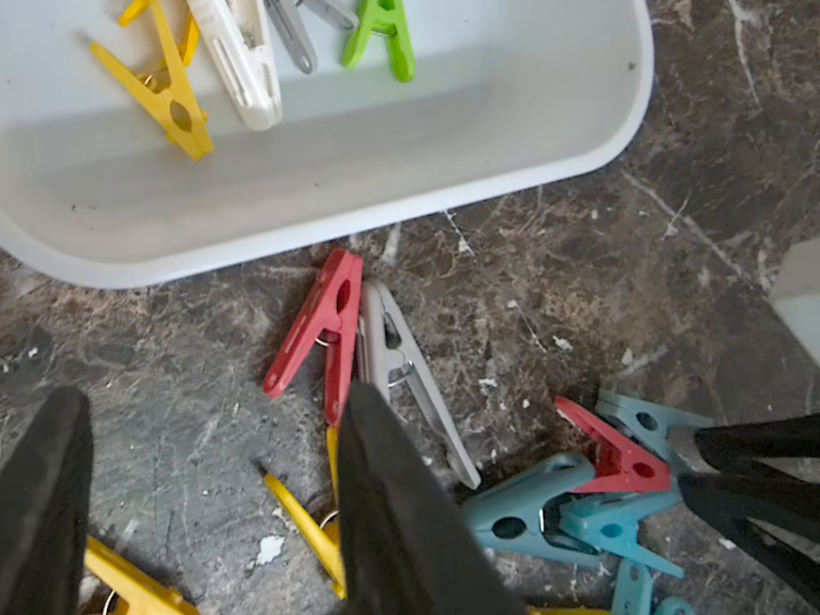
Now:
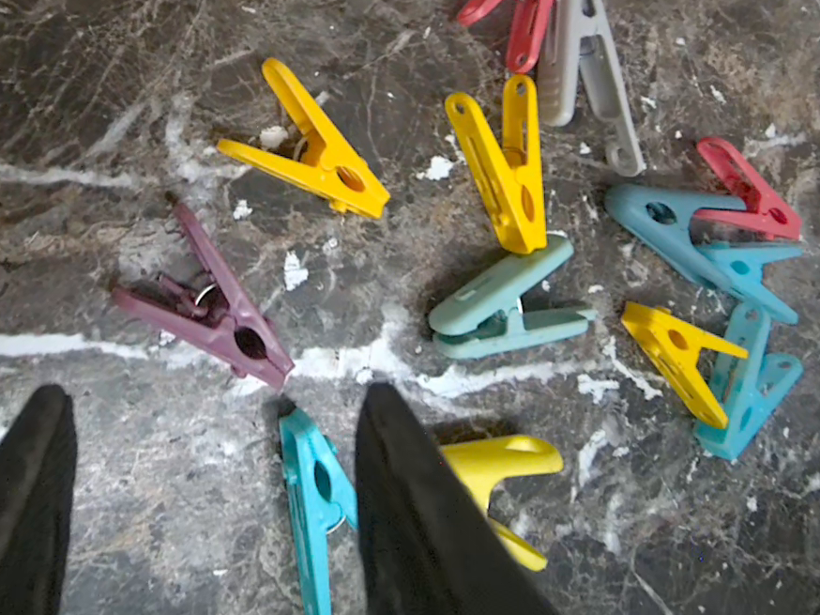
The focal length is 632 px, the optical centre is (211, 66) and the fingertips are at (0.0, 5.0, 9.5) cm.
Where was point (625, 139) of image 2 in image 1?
[456, 454]
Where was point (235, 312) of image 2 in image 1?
out of view
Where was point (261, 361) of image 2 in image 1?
out of view
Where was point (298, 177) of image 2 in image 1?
out of view
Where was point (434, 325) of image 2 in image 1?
out of view
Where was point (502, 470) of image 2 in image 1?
out of view
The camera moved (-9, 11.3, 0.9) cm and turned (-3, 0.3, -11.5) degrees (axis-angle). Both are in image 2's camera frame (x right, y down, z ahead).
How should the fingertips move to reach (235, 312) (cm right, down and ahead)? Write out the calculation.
Match in image 1: out of view, so can't triangulate
Depth by eye ≈ 17.6 cm
Right of the camera ≈ 0.7 cm
Down from the camera ≈ 6.4 cm
From the fingertips = (right, down, depth) - fingertips = (0.7, 6.4, 17.6) - (0.0, 5.0, 9.5) = (0.7, 1.4, 8.1) cm
Would closing now pinch that exact spot? no
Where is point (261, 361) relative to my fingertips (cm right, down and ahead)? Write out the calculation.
Match in image 1: out of view, so can't triangulate
Depth by eye ≈ 17.7 cm
Right of the camera ≈ 1.4 cm
Down from the camera ≈ 7.7 cm
From the fingertips = (right, down, depth) - fingertips = (1.4, 7.7, 17.7) - (0.0, 5.0, 9.5) = (1.4, 2.7, 8.2) cm
Would closing now pinch that exact spot? no
